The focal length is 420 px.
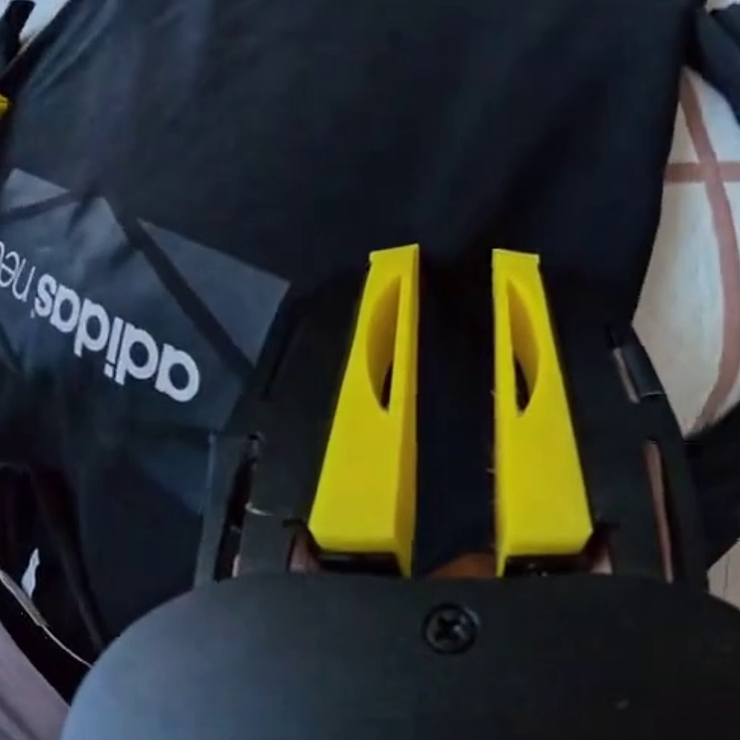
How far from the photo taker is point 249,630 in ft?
0.171

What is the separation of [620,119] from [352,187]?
0.121m

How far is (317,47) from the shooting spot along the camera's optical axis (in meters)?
0.179

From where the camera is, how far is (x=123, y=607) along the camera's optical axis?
21.0cm

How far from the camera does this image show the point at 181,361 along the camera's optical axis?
191 mm

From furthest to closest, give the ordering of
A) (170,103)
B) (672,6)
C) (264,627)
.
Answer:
1. (170,103)
2. (672,6)
3. (264,627)

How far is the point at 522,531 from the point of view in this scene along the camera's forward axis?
0.061m

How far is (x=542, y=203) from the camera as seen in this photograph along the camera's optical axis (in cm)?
14.9

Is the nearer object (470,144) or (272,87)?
(470,144)

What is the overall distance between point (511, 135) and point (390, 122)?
54 mm

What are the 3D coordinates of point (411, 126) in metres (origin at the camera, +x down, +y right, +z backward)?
(-0.105, 0.015, -0.164)

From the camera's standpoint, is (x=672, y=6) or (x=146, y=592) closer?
(x=672, y=6)

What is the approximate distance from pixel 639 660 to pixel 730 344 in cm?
17.3

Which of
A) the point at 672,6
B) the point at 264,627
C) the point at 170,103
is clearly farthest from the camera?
the point at 170,103

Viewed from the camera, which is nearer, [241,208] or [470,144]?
[470,144]

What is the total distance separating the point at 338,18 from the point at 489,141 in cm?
11.8

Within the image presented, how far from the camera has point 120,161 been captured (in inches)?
7.87

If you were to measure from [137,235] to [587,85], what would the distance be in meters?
0.227

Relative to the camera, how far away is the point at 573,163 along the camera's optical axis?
145 mm

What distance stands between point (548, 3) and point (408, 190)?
0.428 feet

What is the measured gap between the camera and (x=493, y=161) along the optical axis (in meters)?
0.153

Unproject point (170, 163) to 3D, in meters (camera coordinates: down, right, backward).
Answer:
(-0.100, -0.106, -0.192)

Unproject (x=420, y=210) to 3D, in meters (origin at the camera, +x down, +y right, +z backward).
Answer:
(-0.063, 0.019, -0.161)
